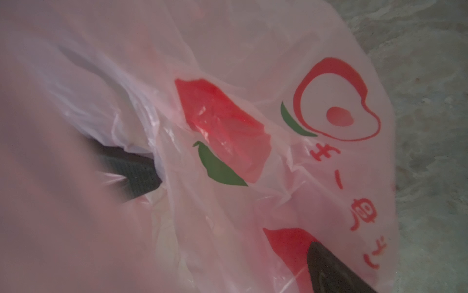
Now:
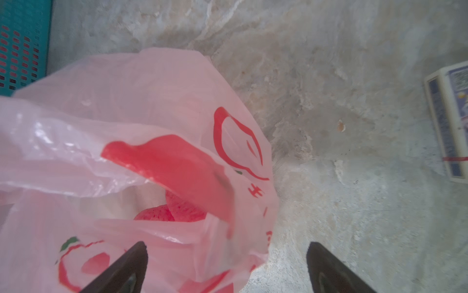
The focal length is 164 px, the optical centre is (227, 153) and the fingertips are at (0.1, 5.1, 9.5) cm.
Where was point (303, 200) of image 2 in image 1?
[435, 253]
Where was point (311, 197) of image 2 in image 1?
[447, 255]
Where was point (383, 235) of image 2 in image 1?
out of view
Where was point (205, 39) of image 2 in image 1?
[380, 20]
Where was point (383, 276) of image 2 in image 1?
out of view
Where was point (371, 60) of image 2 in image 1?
out of view
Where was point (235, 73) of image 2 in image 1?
[406, 76]
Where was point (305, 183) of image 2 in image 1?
[445, 237]
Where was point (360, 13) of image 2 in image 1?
out of view
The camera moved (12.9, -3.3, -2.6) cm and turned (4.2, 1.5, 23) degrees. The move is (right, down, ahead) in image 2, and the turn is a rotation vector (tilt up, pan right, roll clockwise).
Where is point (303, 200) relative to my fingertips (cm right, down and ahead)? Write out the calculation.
Same point in image 1: (435, 253)
Lens distortion: small
With the camera's turn undone = (435, 253) rotated by (-4.2, -1.5, -23) degrees = (454, 176)
Parallax in x = 454 - 303 = 151 px
Pixels from centre = 454 - 227 = 227 px
Depth = (focal length * move right - pixels from centre * move ahead) / parallax = (164 * 12.9 - 227 * (-2.6)) / 151 = (2115.6 - (-590.2)) / 151 = 2705.8 / 151 = 17.9 cm
Right of the camera ~ 8.4 cm
Down from the camera ~ 4.7 cm
From the fingertips = (right, down, depth) - fingertips = (8.4, 4.7, 17.9) - (0.1, 5.1, 9.5) = (8.3, -0.4, 8.4) cm
Would the fingertips close on that exact spot? no
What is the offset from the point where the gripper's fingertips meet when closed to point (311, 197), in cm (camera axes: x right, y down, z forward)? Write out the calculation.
Same point in image 1: (447, 255)
Lens distortion: small
With the camera's turn undone = (447, 255) rotated by (-4.2, -1.5, -23) degrees = (465, 173)
Parallax in x = 465 - 311 = 154 px
Pixels from centre = 465 - 227 = 238 px
Depth = (focal length * move right - pixels from centre * move ahead) / parallax = (164 * 12.9 - 238 * (-2.6)) / 154 = (2115.6 - (-618.8)) / 154 = 2734.4 / 154 = 17.8 cm
Right of the camera ~ 9.2 cm
Down from the camera ~ 4.4 cm
From the fingertips = (right, down, depth) - fingertips = (9.2, 4.4, 17.8) - (0.1, 5.1, 9.5) = (9.1, -0.7, 8.3) cm
Would the fingertips close on that exact spot? no
